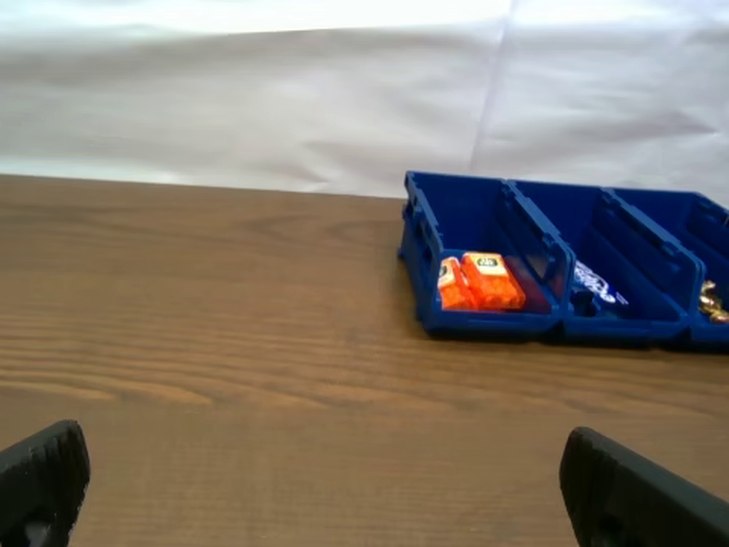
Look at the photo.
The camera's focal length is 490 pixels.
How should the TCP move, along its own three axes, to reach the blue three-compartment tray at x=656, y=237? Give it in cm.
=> 25.7 cm right, 7.5 cm down and 31.2 cm forward.
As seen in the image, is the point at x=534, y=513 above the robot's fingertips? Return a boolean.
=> False.
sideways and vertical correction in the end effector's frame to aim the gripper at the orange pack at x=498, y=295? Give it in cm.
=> 12.7 cm right and 11.2 cm down.
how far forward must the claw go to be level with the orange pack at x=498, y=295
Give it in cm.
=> ~27.5 cm.
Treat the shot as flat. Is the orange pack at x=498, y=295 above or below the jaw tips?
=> Above.
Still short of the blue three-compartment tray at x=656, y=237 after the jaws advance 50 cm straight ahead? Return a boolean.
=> False
